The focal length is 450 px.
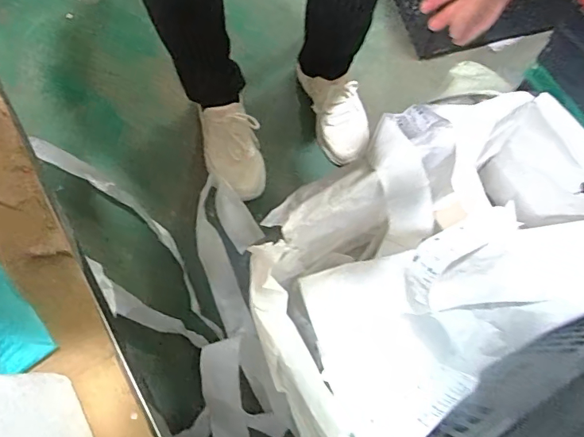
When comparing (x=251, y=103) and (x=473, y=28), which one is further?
(x=251, y=103)

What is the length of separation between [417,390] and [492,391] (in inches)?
4.28

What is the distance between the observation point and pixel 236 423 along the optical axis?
672mm

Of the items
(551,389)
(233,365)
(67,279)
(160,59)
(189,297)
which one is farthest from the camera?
(160,59)

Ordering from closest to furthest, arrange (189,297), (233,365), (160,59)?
1. (233,365)
2. (189,297)
3. (160,59)

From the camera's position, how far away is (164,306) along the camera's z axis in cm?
78.5

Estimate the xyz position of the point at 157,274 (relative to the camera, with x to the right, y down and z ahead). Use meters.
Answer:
(-0.234, 0.099, 0.806)

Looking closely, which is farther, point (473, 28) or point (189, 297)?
point (189, 297)

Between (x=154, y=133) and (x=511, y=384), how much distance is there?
30.03 inches

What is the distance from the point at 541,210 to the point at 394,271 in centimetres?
26.4

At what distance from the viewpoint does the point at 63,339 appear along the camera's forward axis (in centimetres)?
54.2

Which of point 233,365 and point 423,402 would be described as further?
point 233,365

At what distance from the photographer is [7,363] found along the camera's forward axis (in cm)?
51.2

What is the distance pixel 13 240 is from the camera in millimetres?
589

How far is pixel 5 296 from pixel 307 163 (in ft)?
1.75

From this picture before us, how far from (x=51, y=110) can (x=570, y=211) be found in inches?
38.02

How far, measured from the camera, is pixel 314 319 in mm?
635

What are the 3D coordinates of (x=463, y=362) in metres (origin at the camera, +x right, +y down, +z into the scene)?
(0.270, 0.228, 0.679)

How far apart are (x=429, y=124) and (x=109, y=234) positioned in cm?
59.4

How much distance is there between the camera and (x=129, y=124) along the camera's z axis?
3.027 ft

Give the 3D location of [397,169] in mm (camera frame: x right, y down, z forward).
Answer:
(139, -64, 584)

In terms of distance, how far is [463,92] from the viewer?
2.502ft

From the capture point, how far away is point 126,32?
963 mm
